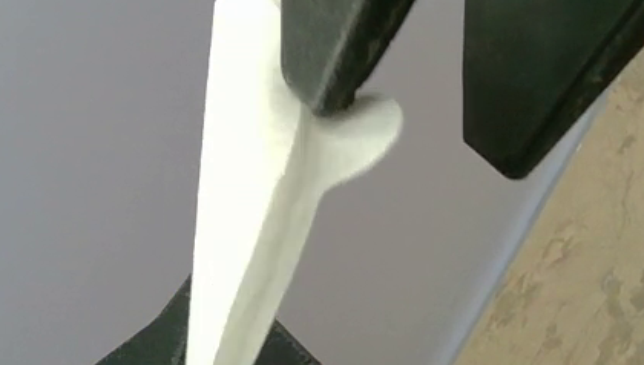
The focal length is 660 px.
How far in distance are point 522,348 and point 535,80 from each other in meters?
0.61

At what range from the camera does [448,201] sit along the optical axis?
75.6cm

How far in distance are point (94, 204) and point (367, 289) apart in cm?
30.6

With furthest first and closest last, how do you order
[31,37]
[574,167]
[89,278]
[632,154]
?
[574,167] → [632,154] → [89,278] → [31,37]

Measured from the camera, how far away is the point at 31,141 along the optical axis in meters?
0.61

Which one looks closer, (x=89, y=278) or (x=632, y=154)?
(x=89, y=278)

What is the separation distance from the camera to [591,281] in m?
0.63

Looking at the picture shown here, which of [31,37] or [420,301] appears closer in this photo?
[31,37]

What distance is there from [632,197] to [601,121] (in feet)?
0.43

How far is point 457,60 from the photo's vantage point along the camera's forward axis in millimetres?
746

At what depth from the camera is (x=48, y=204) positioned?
2.040 feet

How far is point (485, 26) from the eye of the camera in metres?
0.11

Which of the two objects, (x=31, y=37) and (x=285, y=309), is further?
(x=285, y=309)

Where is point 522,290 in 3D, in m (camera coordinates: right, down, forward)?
(0.206, 0.112, 0.711)

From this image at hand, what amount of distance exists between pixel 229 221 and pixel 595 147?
28.33 inches

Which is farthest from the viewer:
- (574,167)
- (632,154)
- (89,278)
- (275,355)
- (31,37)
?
(574,167)

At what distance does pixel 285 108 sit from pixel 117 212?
589 mm

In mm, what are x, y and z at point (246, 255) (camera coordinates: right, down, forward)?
(-10, 9, 83)

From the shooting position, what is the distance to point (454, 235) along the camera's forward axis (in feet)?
2.50

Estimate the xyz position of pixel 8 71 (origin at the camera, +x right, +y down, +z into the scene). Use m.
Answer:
(-0.297, -0.105, 0.595)

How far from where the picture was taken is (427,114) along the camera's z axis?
2.428 ft

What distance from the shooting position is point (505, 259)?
781 mm

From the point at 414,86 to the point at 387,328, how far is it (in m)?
0.27
